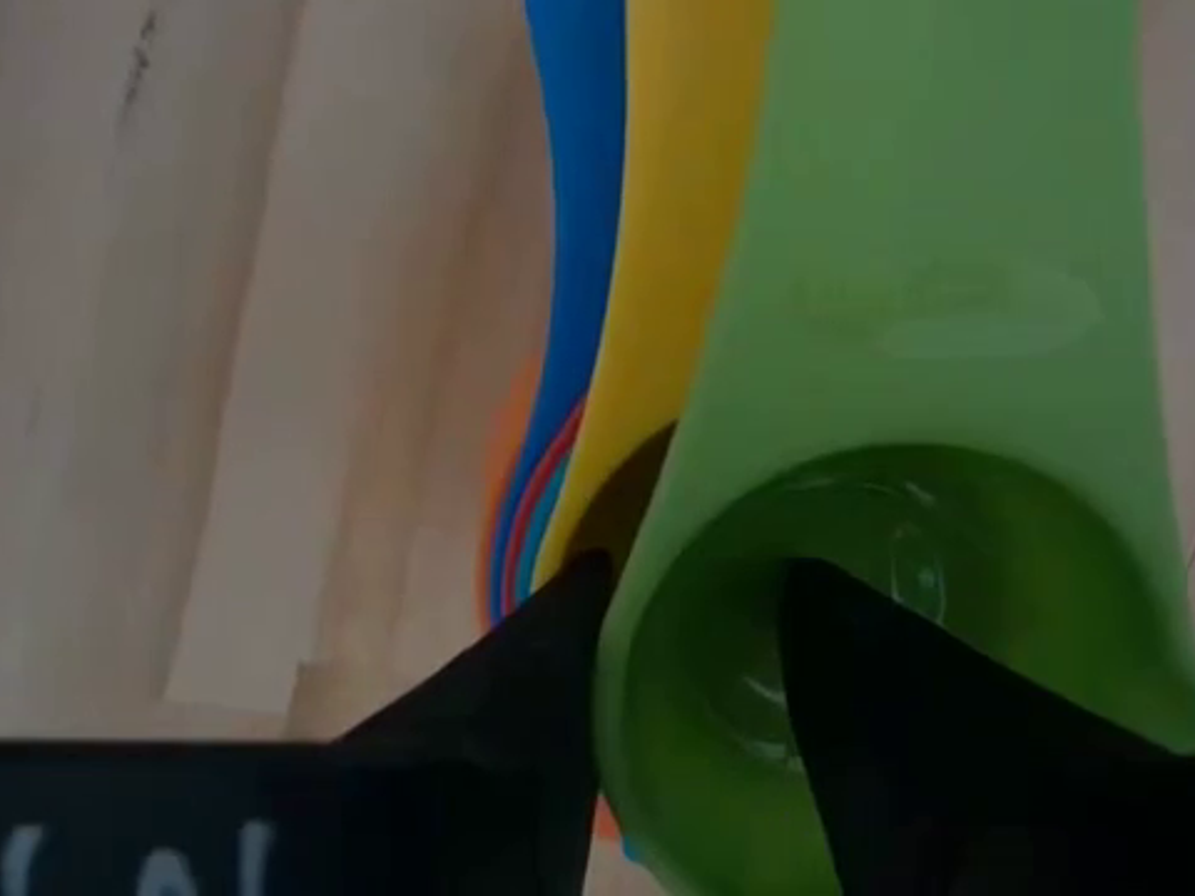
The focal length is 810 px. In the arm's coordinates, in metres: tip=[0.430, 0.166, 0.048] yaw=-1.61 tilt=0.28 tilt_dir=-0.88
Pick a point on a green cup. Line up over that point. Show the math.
Green cup: pixel (927, 374)
Where the gripper would land: (709, 596)
Offset right in the picture ≈ 0.014 m
Offset up in the picture ≈ 0.032 m
Picture right, in the arm's axes = (cos(yaw), sin(yaw)) = (cos(-1.61), sin(-1.61)) = (-0.039, -0.999)
Picture up, in the arm's axes = (-sin(yaw), cos(yaw)) = (0.999, -0.039)
Move = offset right * picture right + offset up * picture up = 0.014 * (-0.039, -0.999) + 0.032 * (0.999, -0.039) = (0.031, -0.015) m
Target = tip + move = (0.430, 0.166) + (0.031, -0.015) = (0.461, 0.151) m
Distance to move = sqrt(0.031^2 + (-0.015)^2) = 0.034 m
Lined up to begin with (within 0.02 m)? 0.034 >= 0.02, so no
